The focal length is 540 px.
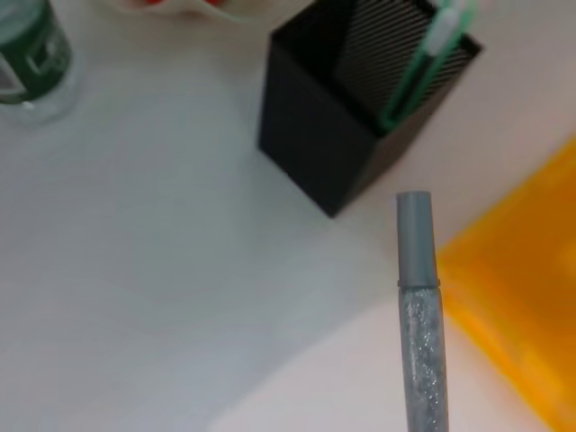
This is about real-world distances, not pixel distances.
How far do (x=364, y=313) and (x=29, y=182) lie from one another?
212mm

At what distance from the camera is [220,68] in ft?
1.19

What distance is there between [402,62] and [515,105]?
121 millimetres

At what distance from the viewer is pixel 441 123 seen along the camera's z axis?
0.37m

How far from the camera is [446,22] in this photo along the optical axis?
0.809ft

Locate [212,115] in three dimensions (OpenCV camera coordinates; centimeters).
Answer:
(-5.2, -6.6, 35.1)

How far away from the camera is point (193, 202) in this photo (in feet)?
1.09

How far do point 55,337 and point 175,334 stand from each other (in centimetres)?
6.3

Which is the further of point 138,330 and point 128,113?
point 128,113

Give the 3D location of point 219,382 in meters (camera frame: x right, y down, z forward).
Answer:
(-0.041, 0.091, 0.301)

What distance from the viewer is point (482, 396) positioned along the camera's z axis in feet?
1.04

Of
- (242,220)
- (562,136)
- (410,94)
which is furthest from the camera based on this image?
(562,136)

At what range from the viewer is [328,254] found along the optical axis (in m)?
0.33

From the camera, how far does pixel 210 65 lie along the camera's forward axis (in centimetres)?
36.3

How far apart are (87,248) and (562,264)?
0.29 metres

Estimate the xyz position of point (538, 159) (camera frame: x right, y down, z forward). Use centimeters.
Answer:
(16.2, -3.8, 36.5)

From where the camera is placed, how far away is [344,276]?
328mm

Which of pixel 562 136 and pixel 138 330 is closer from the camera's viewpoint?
pixel 138 330

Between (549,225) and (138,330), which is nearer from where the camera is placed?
(138,330)

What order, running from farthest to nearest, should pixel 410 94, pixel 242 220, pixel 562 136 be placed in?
pixel 562 136 → pixel 242 220 → pixel 410 94

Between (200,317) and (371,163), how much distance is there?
13.2cm

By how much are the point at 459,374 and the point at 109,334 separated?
0.20 meters

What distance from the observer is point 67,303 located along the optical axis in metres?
0.30
